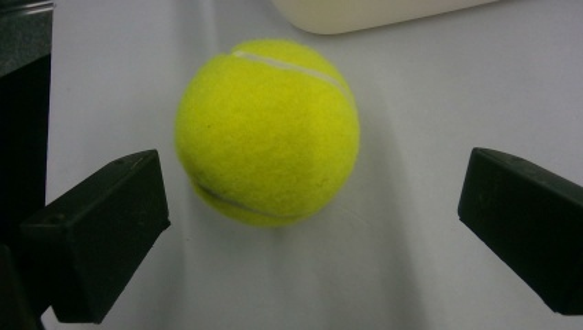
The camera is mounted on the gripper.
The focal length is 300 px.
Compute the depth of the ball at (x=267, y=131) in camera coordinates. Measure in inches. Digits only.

3

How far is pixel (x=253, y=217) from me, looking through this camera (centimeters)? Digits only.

10

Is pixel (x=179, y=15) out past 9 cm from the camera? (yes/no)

yes

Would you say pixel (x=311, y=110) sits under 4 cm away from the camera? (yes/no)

no

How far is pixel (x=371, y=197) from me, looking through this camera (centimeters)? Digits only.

14

